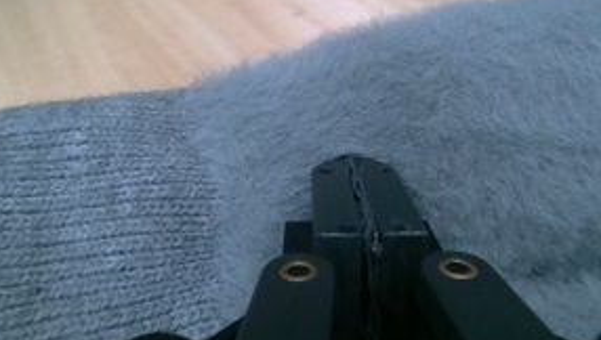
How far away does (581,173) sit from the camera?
10.0cm

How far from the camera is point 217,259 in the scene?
0.11 meters

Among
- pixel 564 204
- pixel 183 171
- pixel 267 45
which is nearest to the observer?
pixel 564 204

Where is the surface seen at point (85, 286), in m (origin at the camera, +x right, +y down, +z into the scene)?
(-0.046, 0.025, 0.099)

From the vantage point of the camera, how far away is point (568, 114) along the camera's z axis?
0.358ft

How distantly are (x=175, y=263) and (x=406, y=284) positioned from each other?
0.05m

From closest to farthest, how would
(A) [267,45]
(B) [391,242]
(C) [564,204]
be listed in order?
(B) [391,242] < (C) [564,204] < (A) [267,45]

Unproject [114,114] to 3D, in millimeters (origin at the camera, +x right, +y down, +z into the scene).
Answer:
(-53, -16, 131)

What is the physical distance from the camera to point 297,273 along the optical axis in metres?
0.07

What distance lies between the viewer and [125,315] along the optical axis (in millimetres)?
97

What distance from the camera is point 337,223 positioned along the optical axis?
81 millimetres

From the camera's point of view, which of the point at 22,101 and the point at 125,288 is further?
the point at 22,101

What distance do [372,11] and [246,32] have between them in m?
0.04

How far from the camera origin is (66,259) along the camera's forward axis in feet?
0.34

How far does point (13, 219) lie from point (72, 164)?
0.061 ft

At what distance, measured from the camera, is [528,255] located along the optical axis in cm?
9.6

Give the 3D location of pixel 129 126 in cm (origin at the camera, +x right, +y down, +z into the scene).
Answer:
(-4.8, -1.2, 12.8)

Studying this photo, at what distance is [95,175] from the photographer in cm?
11.6

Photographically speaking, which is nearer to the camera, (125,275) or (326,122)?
(125,275)

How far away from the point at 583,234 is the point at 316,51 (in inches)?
3.34

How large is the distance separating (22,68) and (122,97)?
0.04 metres

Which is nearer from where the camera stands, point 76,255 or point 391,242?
point 391,242
